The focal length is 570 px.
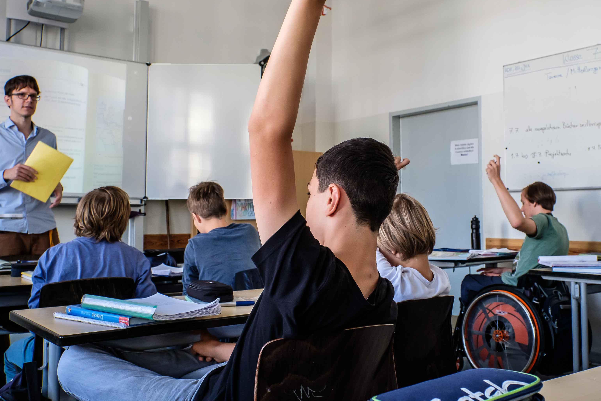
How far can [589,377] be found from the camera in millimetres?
961

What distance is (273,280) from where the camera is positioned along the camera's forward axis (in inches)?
35.2

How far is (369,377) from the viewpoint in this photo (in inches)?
40.2

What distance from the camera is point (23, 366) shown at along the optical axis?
6.14 ft

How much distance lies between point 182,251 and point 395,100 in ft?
7.89

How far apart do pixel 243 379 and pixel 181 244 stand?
431 cm

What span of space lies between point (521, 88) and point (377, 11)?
1909 mm

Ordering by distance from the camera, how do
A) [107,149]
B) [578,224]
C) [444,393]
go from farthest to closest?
[107,149] → [578,224] → [444,393]

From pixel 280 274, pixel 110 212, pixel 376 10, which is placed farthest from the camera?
pixel 376 10

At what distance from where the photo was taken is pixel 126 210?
2244 mm

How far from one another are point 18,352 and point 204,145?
298 centimetres

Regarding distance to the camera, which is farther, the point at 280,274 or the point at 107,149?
the point at 107,149

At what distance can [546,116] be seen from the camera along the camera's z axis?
13.5ft

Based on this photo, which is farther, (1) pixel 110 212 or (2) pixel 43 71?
(2) pixel 43 71

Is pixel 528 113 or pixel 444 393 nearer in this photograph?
pixel 444 393

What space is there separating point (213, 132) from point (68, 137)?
117 centimetres

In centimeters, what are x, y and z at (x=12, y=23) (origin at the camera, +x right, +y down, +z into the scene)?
(-222, -136, 443)

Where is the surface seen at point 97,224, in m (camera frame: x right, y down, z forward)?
(-0.75, 0.09, 2.14)

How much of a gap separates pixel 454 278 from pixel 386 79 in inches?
78.9

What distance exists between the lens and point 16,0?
14.3 ft

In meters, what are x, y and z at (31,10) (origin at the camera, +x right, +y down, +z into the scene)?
(-2.03, -1.44, 4.34)

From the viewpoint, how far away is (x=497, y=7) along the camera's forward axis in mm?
4439

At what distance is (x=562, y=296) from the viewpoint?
9.62 ft
